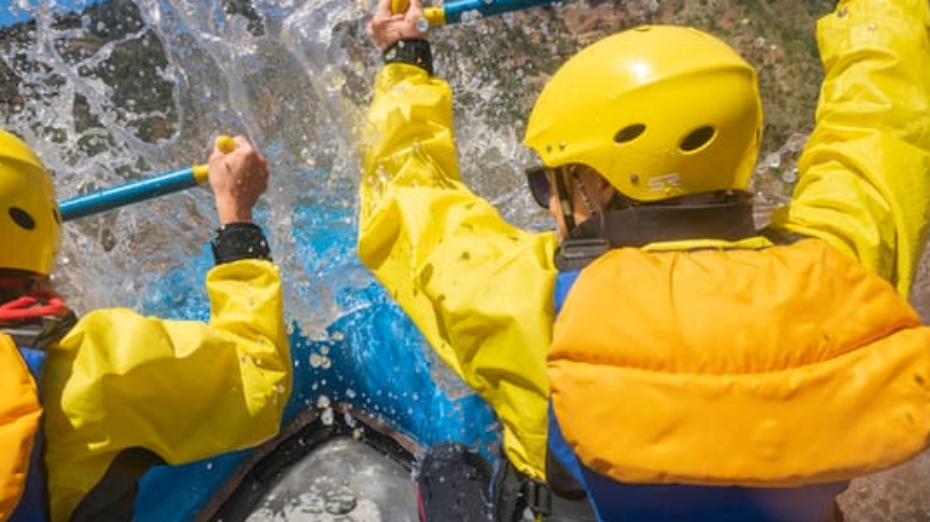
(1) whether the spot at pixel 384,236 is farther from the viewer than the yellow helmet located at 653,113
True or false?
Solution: true
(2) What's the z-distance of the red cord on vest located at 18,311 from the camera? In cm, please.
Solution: roughly 116.5 cm
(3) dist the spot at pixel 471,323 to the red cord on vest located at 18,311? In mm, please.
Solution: roughly 543 mm
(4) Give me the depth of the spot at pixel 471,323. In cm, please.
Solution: roughly 117.7 cm
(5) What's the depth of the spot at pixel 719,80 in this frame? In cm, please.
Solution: roughly 112.4 cm
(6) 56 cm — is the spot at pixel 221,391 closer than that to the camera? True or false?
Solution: false
